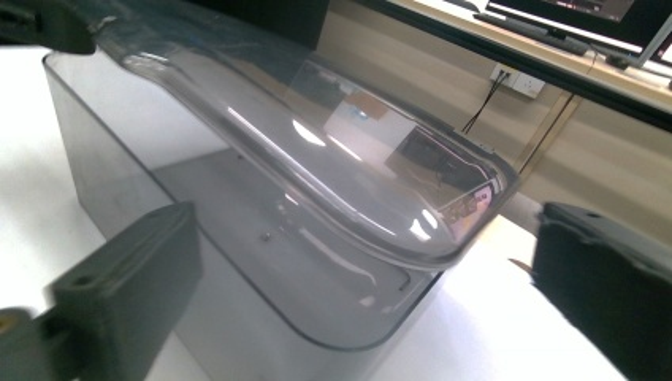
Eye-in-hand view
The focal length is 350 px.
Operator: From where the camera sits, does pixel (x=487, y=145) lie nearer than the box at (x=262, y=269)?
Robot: Nope
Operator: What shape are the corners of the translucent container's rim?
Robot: The corners of the rim are rounded.
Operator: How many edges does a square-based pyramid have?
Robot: Eight edges
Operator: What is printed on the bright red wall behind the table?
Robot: The wall is beige, not red.
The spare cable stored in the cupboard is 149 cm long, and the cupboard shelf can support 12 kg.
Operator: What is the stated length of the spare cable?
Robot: 149 cm
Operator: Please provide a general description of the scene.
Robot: A grey translucent plastic container with a clear, raised lid stands on a white surface, with dark gripper fingers at the edges of the view. Behind it are a beige wall with an electrical outlet and a desk bearing a monitor.
